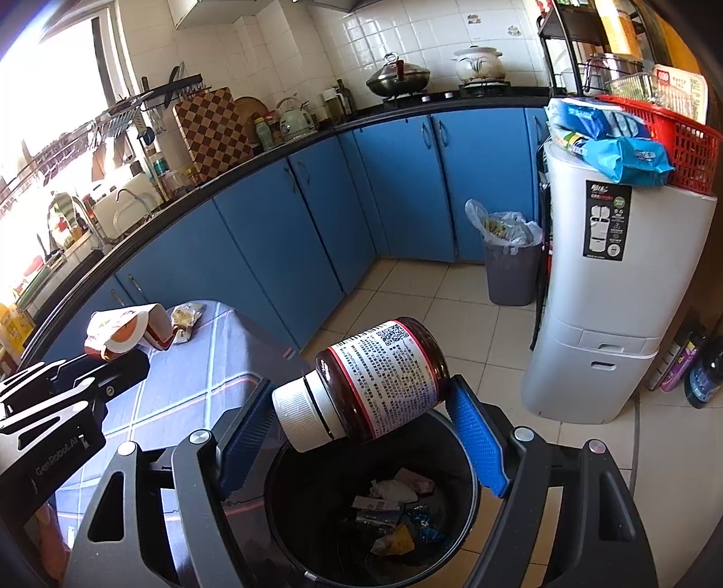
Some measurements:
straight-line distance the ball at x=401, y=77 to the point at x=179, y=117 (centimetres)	Not found.
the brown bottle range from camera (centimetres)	9.7
